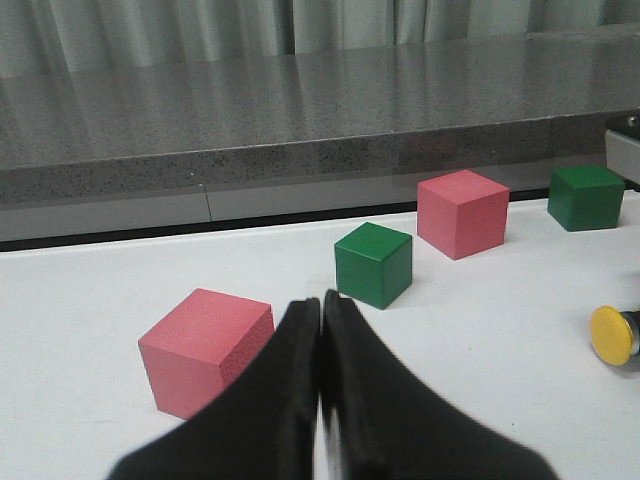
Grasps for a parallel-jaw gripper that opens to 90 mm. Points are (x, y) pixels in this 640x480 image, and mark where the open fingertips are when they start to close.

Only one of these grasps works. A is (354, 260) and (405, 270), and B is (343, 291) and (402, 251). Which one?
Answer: B

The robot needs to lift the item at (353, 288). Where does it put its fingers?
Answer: [[333, 256], [420, 284]]

